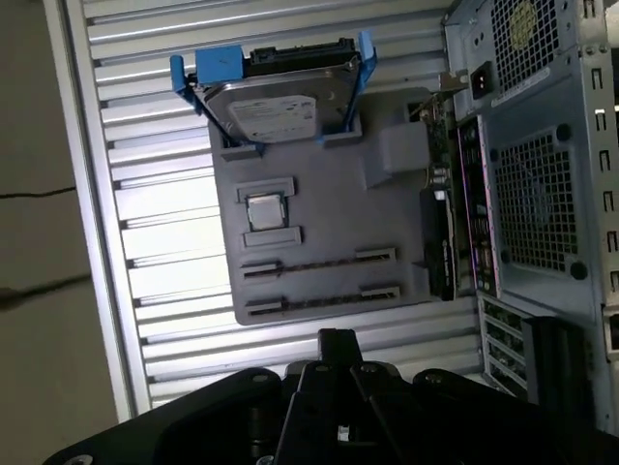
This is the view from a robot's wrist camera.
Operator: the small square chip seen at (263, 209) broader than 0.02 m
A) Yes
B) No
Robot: A) Yes
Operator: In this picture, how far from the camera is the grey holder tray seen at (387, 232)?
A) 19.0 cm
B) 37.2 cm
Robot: B) 37.2 cm
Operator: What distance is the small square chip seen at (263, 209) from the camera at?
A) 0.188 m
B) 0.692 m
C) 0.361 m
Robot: C) 0.361 m
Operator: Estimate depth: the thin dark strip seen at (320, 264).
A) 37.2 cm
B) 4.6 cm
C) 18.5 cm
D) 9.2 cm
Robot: A) 37.2 cm
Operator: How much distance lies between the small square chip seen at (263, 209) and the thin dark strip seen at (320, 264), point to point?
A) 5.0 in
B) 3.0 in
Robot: B) 3.0 in
